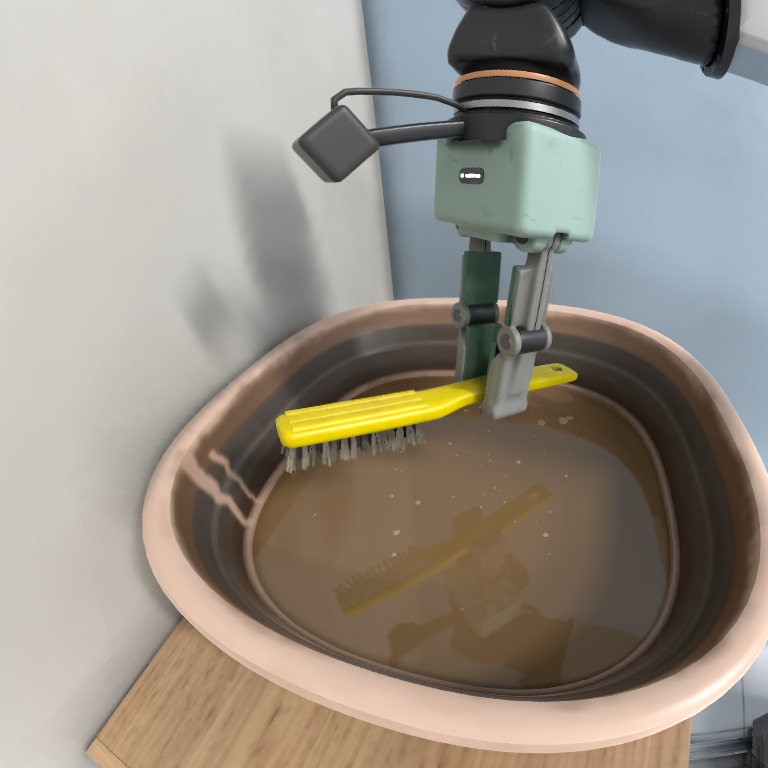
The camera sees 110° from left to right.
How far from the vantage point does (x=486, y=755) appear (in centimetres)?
14.0

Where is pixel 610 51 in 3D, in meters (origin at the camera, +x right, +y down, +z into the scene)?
(0.263, -0.386, 0.294)

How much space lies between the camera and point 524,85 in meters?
0.126

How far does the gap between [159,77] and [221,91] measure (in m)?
0.057

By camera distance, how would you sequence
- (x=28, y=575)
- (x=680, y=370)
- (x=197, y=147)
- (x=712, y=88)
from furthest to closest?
1. (x=712, y=88)
2. (x=680, y=370)
3. (x=197, y=147)
4. (x=28, y=575)

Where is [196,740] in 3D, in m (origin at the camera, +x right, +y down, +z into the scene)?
(-0.110, 0.210, 0.149)

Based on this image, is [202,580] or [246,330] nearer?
[202,580]

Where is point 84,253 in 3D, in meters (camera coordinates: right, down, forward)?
(-0.150, -0.065, 0.153)

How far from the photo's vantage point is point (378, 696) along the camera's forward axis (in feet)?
0.299

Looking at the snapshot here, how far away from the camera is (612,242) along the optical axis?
1.377ft

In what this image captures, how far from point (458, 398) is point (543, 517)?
9.4cm

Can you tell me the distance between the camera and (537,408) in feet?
1.040

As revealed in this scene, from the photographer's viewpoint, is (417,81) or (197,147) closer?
(197,147)

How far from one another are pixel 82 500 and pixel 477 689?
0.705ft

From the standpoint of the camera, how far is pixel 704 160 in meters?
0.316

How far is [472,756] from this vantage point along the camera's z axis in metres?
0.141

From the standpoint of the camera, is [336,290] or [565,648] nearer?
[565,648]

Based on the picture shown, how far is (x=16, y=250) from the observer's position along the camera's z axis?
0.117 meters

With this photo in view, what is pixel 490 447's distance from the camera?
0.283 m

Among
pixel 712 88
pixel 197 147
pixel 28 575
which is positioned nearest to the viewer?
pixel 28 575

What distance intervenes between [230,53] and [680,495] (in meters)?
0.431

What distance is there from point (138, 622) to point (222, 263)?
0.249 meters

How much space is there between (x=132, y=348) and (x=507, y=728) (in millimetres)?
238
